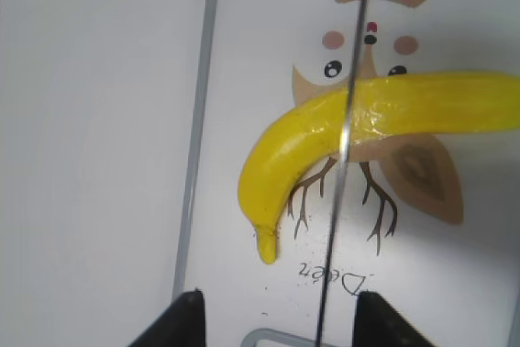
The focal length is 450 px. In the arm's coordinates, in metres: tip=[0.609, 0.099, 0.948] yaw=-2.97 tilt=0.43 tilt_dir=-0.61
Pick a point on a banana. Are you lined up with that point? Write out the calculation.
Banana: at (448, 101)
Where the gripper would land: (358, 243)
Gap right in the picture ~ 0.047 m
Gap up in the picture ~ 0.080 m
Picture right, in the arm's axes = (cos(yaw), sin(yaw)) = (cos(-2.97), sin(-2.97)) = (-0.985, -0.171)
Picture up, in the arm's axes = (-sin(yaw), cos(yaw)) = (0.171, -0.985)
Move = gap right * picture right + gap up * picture up = 0.047 * (-0.985, -0.171) + 0.080 * (0.171, -0.985) = (-0.033, -0.087) m
New position = tip + move = (0.609, 0.099) + (-0.033, -0.087) = (0.576, 0.012) m
Distance to move = sqrt((-0.033)**2 + (-0.087)**2) = 0.093 m
Lined up (within 0.02 m)? 0.093 >= 0.02, so no
